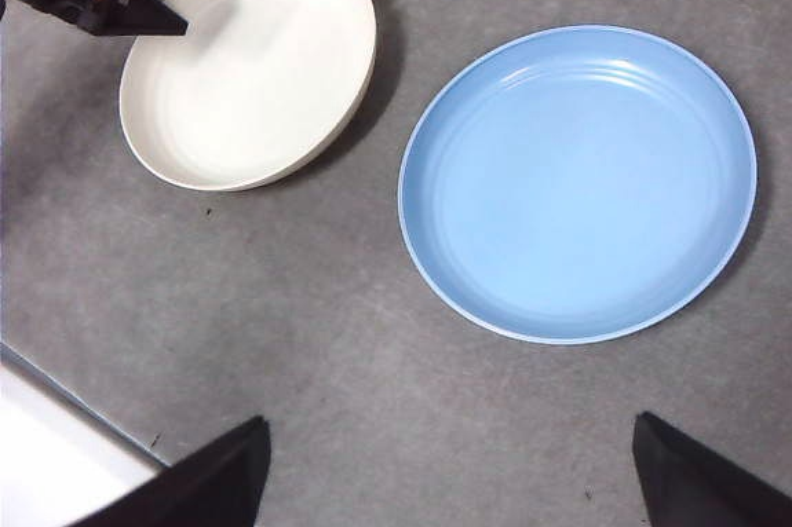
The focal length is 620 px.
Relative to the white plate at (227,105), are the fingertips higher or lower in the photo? Lower.
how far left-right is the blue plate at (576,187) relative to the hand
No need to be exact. Right: 74 millimetres.
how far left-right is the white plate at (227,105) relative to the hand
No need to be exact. Left: 166 millimetres.
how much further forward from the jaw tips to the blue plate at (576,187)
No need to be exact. Approx. 263 millimetres.
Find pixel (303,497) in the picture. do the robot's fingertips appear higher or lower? Higher.
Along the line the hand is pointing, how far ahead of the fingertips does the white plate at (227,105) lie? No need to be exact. Approx. 375 millimetres.
